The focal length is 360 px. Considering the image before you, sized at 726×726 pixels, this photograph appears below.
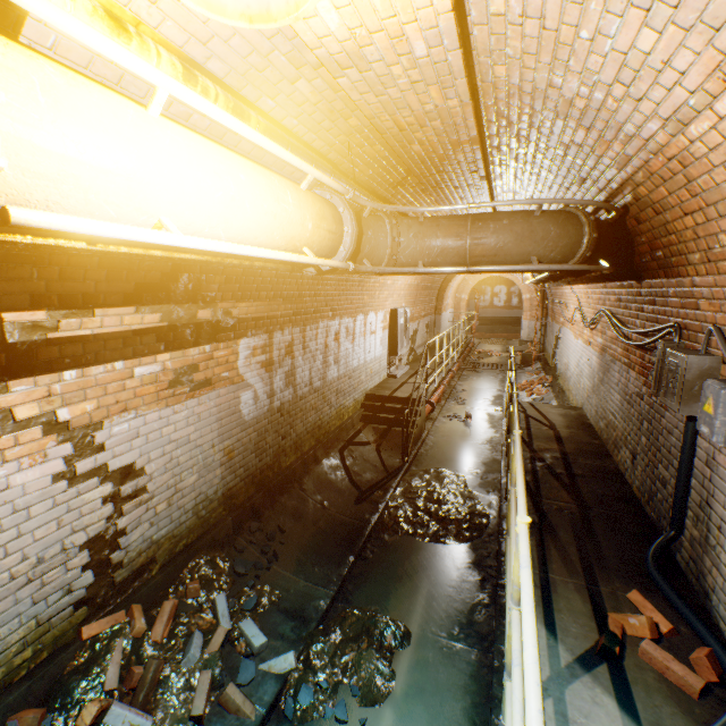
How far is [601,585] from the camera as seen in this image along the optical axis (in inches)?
117

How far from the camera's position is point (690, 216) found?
251 centimetres

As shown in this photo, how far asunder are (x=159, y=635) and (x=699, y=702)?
3859 mm

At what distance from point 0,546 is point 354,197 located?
3371 millimetres

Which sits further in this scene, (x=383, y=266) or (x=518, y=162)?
(x=518, y=162)

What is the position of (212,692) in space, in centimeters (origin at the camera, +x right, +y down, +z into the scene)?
(-122, 268, 295)

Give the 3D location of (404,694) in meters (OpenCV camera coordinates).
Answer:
(0.35, 2.83, 3.09)

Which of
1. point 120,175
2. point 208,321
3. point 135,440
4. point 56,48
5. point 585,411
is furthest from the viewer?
point 585,411

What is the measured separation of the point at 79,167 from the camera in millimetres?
1003

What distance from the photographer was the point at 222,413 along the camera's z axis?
14.0 ft

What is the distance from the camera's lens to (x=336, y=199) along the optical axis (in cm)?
255

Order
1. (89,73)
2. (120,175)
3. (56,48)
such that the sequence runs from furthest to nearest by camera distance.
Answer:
(89,73) > (56,48) > (120,175)

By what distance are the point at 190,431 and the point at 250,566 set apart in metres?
1.69

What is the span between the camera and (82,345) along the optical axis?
273cm

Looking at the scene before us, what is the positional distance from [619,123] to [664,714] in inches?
141

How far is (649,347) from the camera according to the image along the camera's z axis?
4031 mm

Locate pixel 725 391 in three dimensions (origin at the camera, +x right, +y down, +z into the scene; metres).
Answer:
(2.36, 0.19, 2.37)

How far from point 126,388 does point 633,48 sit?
4012 millimetres

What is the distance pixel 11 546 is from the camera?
247 centimetres

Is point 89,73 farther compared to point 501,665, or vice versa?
point 501,665

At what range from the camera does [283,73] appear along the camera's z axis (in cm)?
237

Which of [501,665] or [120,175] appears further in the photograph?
[501,665]

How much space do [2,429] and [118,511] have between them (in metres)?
1.19
